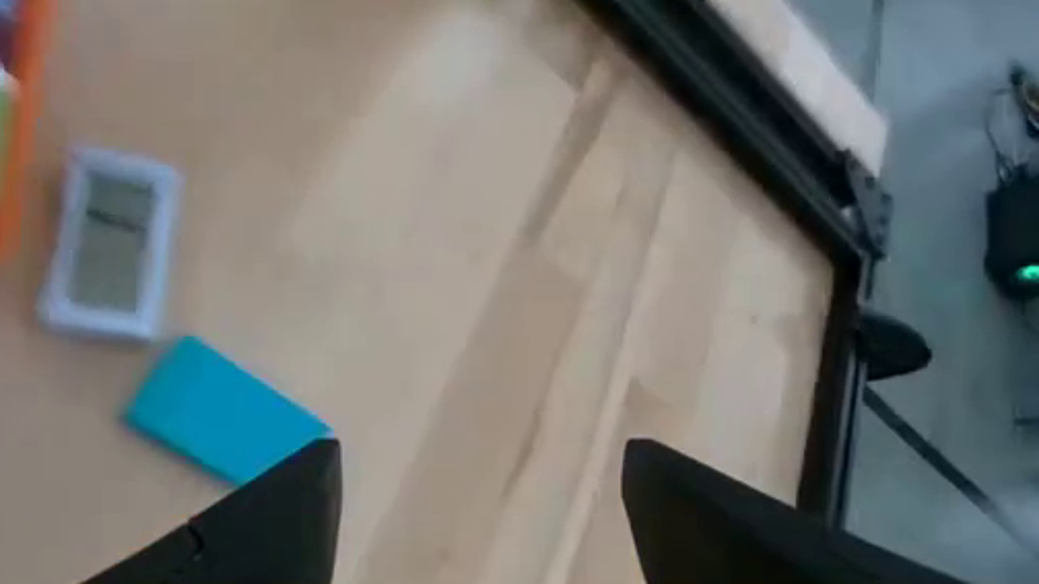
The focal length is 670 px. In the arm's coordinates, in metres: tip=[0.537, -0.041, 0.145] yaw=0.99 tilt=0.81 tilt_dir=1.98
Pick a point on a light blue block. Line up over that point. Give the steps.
Light blue block: pixel (221, 411)
Spot straight below the gripper: (244, 509)
Error right in the picture ≈ -0.014 m
Error up in the picture ≈ 0.030 m
Picture right, in the arm's axes = (cos(yaw), sin(yaw)) = (cos(0.99), sin(0.99)) = (0.549, 0.836)
Picture up, in the arm's axes = (-sin(yaw), cos(yaw)) = (-0.836, 0.549)
Move = error right × picture right + error up × picture up = -0.014 × (0.549, 0.836) + 0.030 × (-0.836, 0.549) = (-0.033, 0.005) m
Target = tip + move = (0.537, -0.041) + (-0.033, 0.005) = (0.504, -0.036) m
Length of the move = √((-0.033)² + 0.005²) = 0.033 m
Lined up before the move (within 0.02 m)? 0.033 ≥ 0.02, so no
